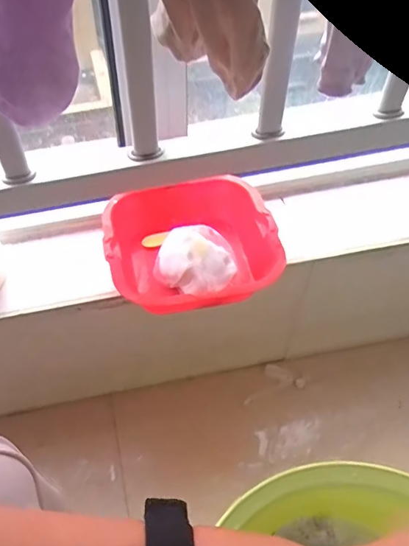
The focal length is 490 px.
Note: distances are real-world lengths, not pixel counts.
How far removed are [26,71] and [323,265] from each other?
15.50 inches

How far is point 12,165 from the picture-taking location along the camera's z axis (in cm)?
45.0

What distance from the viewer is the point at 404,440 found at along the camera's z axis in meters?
0.738

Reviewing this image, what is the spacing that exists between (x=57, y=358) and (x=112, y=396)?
0.364 ft

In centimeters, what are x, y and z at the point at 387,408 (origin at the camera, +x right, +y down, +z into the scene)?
(27.4, 20.6, 75.3)

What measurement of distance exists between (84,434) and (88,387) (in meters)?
0.066

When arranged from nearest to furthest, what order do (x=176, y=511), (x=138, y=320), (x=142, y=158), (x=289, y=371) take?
(x=176, y=511), (x=142, y=158), (x=138, y=320), (x=289, y=371)

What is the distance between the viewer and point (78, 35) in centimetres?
48.6

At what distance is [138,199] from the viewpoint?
60.0 cm

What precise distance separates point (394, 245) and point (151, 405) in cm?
38.3

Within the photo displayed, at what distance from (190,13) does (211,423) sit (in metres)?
0.495

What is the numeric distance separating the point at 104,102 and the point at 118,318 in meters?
0.243

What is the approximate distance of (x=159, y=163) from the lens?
1.626 ft

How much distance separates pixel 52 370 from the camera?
651 mm

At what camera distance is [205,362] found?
703 mm

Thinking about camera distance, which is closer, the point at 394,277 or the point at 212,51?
the point at 212,51

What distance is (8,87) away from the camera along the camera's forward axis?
38.8 centimetres

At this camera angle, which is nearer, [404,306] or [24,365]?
[24,365]

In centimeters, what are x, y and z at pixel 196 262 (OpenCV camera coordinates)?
(-0.9, -1.0, 54.0)

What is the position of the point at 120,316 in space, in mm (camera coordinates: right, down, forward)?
(-102, 53, 585)

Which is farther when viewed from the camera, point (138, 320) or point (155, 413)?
point (155, 413)

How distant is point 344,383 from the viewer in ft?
2.495

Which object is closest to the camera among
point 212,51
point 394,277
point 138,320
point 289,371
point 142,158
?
point 212,51
